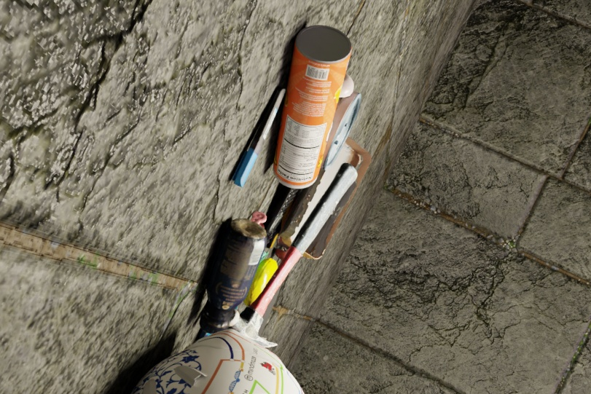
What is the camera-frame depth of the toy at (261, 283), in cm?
112.6
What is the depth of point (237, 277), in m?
0.83
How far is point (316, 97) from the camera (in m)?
0.78
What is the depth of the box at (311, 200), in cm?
110.9
